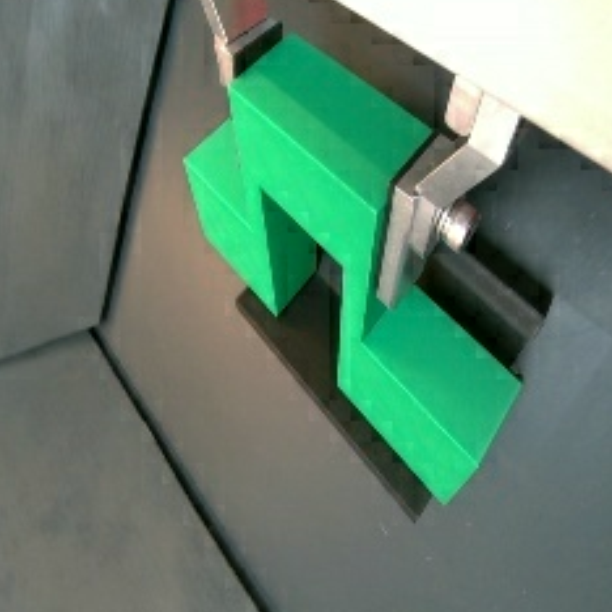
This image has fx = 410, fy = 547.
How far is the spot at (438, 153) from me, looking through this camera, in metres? 0.108
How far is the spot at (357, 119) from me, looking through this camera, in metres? 0.124
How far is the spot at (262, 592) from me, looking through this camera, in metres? 0.286
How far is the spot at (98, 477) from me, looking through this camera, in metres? 0.321
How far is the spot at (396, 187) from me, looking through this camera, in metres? 0.106
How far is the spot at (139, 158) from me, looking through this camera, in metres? 0.312
